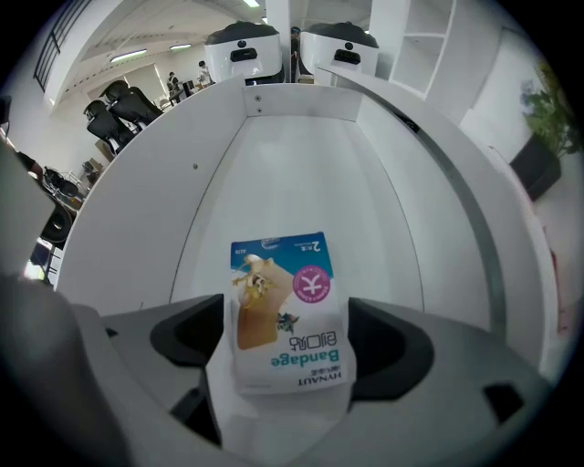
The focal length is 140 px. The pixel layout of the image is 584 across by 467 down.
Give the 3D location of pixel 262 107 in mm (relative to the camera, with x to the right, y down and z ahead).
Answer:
(-59, -320, 276)

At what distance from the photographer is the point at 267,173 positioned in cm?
20.2

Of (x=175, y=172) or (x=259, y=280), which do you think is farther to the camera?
(x=175, y=172)

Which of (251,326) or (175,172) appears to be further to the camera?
(175,172)

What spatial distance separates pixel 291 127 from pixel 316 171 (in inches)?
6.44

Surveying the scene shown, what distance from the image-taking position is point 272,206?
0.573 feet

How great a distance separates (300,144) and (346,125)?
0.16 meters

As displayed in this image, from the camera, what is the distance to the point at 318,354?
73 millimetres

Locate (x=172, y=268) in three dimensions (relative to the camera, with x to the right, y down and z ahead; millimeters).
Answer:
(-132, 42, 132)

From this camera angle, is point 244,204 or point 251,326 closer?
point 251,326

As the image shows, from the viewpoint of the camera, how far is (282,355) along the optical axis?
0.07 m

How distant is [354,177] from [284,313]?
0.21 meters

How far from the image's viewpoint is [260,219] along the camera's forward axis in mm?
167

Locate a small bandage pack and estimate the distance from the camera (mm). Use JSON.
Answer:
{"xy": [284, 305], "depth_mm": 85}

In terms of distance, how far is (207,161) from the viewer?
18.5cm

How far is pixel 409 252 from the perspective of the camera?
0.452 ft

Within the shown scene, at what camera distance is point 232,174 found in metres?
0.20

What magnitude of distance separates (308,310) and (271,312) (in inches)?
0.99
